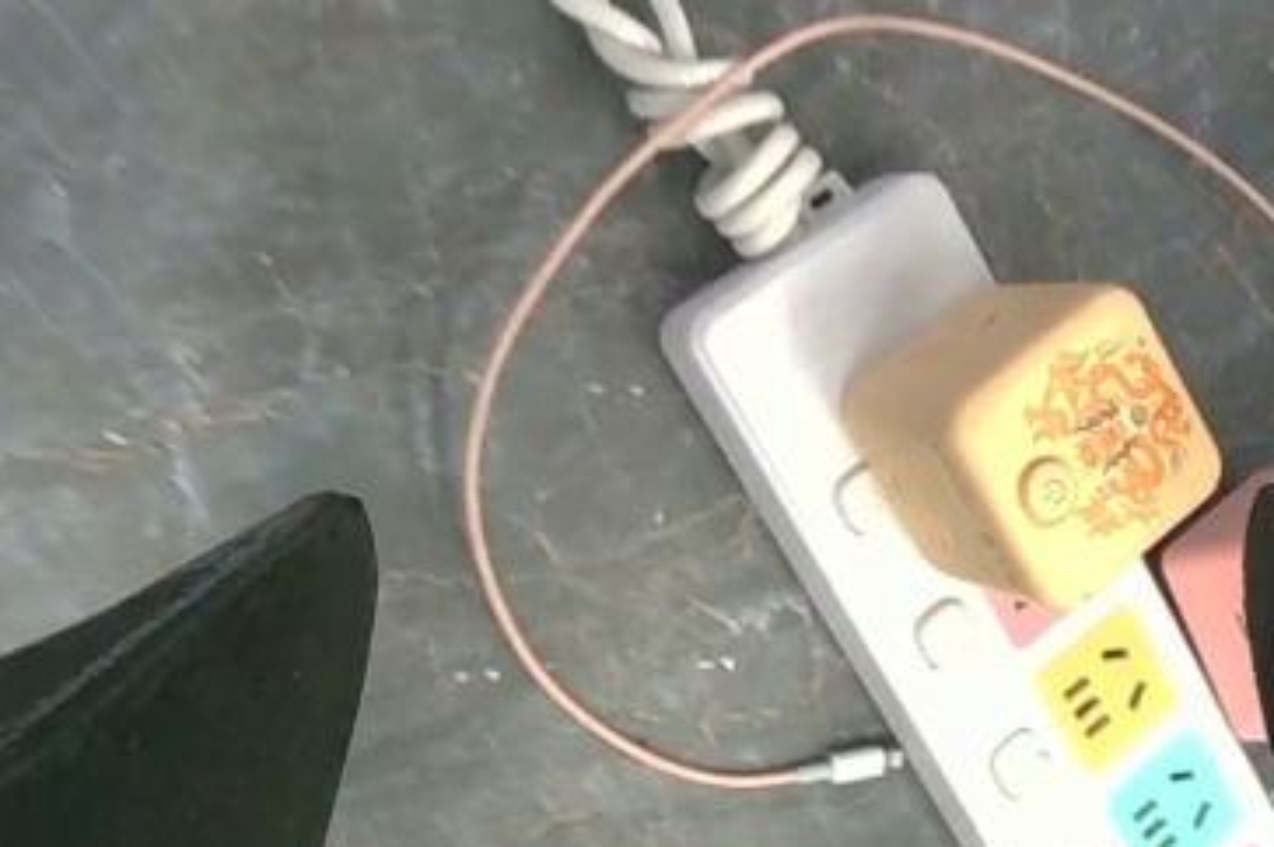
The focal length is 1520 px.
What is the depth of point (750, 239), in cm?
37.0
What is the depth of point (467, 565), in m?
0.36
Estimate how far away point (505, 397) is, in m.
0.37
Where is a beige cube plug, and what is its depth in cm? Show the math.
Pixel: (1030, 432)
Edges: (948, 310), (1127, 566)
Size in the image = √((1127 − 948)² + (566 − 310)²) = 312 px
Physical size ≈ 7.2 cm
Distance = focal length × physical size ÷ size in the image = 1520 × 7.2 ÷ 312 = 35.1 cm
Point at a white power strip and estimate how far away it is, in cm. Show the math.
Pixel: (1051, 705)
Edges: (917, 770), (1174, 620)
Size in the image = √((1174 − 917)² + (770 − 620)²) = 298 px
Physical size ≈ 8.1 cm
Distance = focal length × physical size ÷ size in the image = 1520 × 8.1 ÷ 298 = 41.3 cm
